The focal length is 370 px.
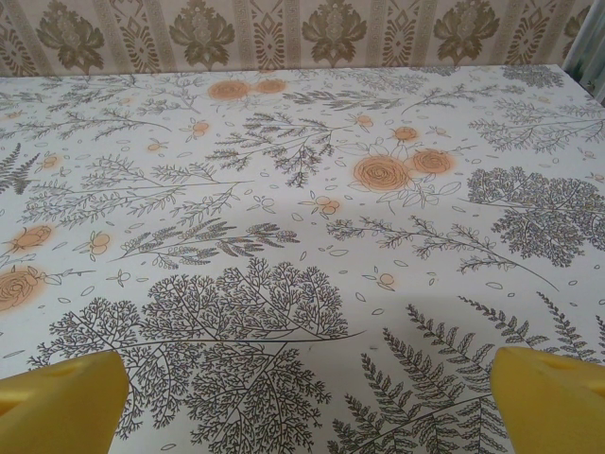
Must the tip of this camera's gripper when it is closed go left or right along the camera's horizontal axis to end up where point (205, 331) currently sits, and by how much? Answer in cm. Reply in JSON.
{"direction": "left", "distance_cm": 5.2}

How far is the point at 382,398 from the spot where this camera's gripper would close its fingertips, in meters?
0.088

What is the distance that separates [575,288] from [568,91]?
24.3 centimetres

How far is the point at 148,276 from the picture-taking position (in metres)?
0.210

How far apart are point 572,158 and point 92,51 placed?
479 millimetres

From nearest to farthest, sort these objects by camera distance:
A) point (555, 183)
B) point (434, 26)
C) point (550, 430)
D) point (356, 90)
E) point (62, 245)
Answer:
point (550, 430)
point (62, 245)
point (555, 183)
point (356, 90)
point (434, 26)

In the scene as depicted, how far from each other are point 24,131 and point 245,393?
11.96 inches

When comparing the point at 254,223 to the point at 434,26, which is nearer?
the point at 254,223

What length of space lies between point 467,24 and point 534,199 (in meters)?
0.245

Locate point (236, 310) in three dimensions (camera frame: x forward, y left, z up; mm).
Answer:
(194, 36, -44)

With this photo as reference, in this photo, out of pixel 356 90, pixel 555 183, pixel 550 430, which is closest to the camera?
pixel 550 430

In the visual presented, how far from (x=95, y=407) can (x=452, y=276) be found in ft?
0.593

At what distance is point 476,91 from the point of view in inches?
13.72

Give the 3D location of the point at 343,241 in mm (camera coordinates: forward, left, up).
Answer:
(226, -23, -9)

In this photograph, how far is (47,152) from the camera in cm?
29.3

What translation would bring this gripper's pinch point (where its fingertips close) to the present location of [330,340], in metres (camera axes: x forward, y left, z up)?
(0.089, -0.011, -0.021)

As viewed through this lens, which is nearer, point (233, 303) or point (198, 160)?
point (233, 303)

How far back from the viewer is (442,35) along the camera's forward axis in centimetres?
39.9

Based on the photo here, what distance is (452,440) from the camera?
5.98 inches

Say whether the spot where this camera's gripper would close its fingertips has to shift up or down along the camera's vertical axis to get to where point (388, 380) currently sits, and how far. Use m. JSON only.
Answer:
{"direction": "down", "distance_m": 0.035}

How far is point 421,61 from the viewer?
420 millimetres

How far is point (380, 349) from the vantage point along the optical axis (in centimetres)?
17.9

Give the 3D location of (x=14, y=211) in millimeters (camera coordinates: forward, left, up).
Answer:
(248, 198, 10)

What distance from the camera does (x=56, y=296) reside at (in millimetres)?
202

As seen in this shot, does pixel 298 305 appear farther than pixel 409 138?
No

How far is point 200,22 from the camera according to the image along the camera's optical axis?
0.385 m

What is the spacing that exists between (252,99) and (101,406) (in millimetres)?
305
